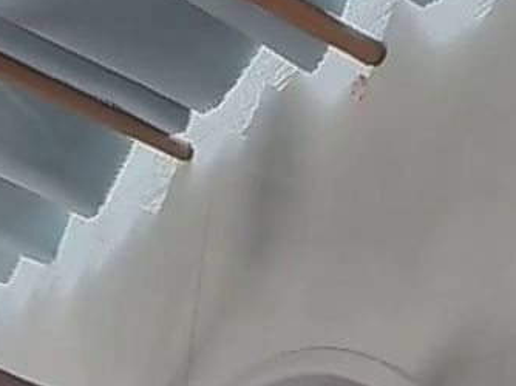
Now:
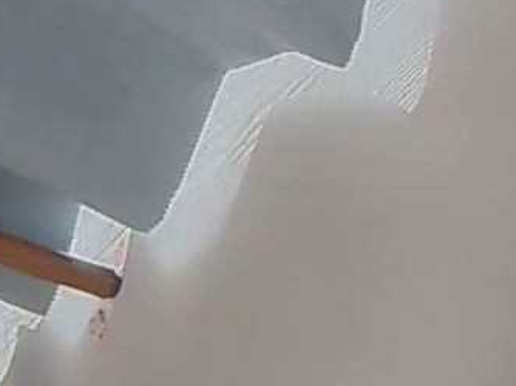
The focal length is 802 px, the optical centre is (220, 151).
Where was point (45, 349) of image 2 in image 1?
[302, 106]
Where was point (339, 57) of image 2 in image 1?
out of view
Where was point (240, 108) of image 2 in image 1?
out of view
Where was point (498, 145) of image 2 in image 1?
out of view
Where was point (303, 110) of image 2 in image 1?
out of view
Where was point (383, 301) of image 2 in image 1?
out of view
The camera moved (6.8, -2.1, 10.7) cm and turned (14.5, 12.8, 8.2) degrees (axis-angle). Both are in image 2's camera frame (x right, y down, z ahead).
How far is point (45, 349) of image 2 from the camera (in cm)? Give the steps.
In image 1: (302, 106)
Lens distortion: too large to triangulate
Estimated depth ≈ 73.0 cm
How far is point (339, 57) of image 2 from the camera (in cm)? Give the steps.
In image 1: out of view, so can't triangulate
Estimated depth ≈ 51.9 cm
